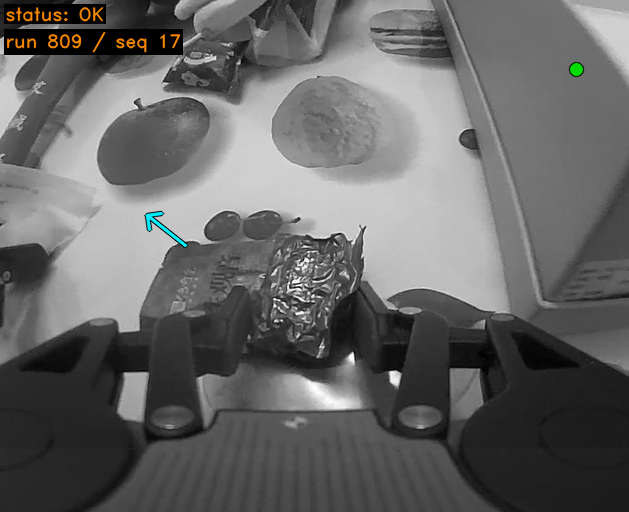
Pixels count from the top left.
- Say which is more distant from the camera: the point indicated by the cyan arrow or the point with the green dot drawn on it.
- The point indicated by the cyan arrow
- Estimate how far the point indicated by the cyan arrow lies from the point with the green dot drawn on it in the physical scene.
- About 21.9 cm
